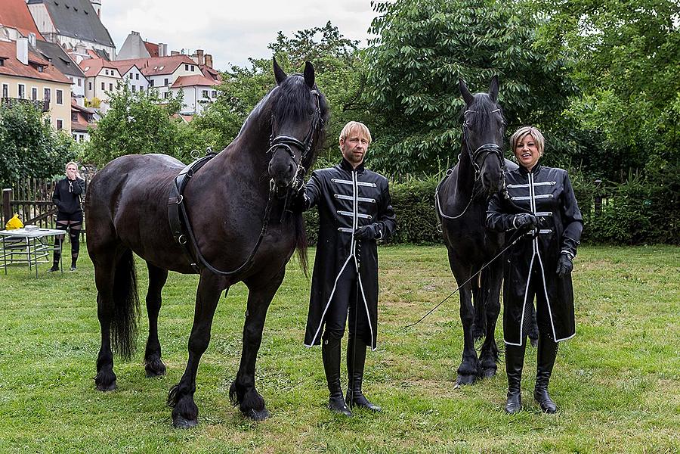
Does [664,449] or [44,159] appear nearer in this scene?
[664,449]

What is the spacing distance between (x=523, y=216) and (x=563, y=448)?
1527 millimetres

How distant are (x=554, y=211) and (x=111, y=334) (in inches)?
152

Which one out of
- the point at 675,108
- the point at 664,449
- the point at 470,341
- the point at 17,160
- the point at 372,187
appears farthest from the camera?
the point at 17,160

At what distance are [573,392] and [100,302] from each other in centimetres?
404

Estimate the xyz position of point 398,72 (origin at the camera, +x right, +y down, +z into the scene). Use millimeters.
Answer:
(1654, -4364, 18375)

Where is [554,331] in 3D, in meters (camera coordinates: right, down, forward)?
(1.57, 0.76, 4.75)

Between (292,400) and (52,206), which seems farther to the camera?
(52,206)

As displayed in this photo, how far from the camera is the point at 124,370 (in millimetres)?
5961

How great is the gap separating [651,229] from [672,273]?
434 cm

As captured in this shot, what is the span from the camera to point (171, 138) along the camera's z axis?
2898 cm

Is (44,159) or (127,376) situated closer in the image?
(127,376)

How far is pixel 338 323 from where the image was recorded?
15.3 ft

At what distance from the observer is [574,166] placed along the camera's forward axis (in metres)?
20.4

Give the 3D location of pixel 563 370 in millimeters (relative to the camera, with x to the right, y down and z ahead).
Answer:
(2021, 1296, 5891)

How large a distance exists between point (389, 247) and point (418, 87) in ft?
16.3

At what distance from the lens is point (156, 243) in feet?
16.0

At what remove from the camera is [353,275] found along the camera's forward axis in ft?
15.4

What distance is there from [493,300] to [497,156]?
150cm

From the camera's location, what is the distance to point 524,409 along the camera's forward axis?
4.83 metres

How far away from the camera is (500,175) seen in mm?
4621

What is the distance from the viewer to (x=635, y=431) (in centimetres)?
429

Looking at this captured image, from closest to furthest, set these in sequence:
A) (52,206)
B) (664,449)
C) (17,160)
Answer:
(664,449) < (52,206) < (17,160)
